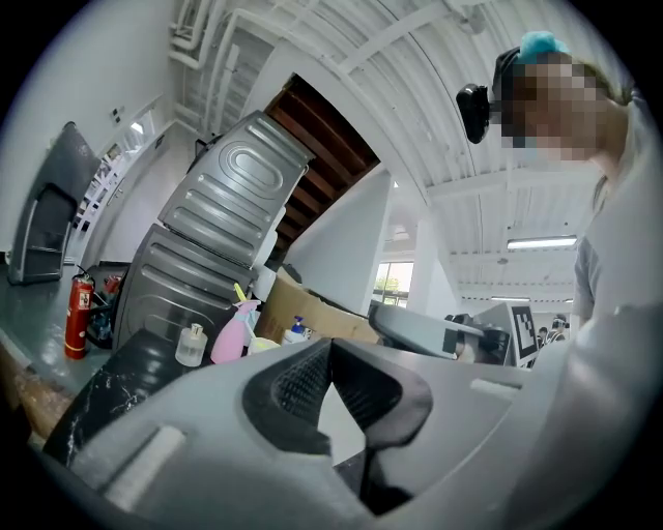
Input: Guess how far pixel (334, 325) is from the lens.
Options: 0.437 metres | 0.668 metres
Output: 0.668 metres
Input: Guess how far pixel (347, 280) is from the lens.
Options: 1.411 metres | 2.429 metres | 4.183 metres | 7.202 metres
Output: 1.411 metres
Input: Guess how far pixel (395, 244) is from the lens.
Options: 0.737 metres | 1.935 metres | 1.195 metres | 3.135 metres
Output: 3.135 metres
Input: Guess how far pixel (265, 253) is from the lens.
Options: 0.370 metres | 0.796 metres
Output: 0.796 metres
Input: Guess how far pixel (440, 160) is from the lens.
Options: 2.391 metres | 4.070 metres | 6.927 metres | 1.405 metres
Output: 1.405 metres
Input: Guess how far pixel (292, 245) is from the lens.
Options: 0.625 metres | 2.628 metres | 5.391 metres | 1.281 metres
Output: 2.628 metres
